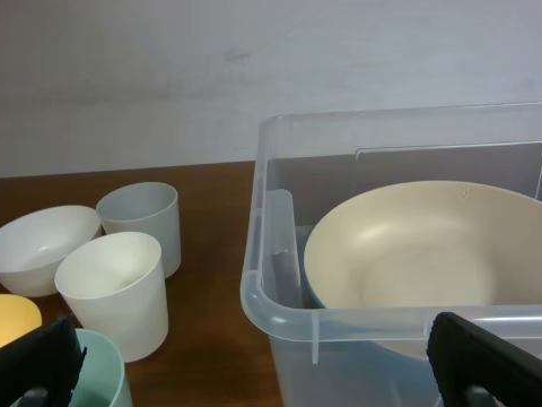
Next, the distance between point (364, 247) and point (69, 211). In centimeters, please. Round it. about 34 cm
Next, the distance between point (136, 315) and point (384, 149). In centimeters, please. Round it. about 27 cm
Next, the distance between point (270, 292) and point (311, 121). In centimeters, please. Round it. about 24 cm
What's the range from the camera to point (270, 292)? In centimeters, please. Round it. about 14 cm
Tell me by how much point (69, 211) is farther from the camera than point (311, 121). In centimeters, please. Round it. about 8 cm
